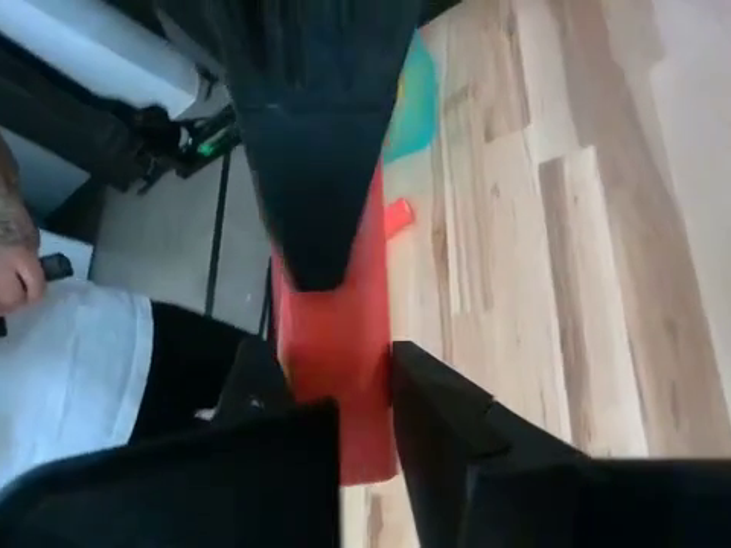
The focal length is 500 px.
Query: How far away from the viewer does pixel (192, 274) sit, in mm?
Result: 2529 millimetres.
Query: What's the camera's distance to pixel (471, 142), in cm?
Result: 46.4 centimetres.
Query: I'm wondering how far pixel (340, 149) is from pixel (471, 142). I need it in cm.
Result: 39.6 centimetres.
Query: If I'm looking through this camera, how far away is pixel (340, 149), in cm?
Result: 9.4 centimetres.
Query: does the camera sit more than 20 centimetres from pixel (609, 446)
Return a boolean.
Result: True
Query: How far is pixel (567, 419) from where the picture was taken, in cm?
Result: 34.3 centimetres.
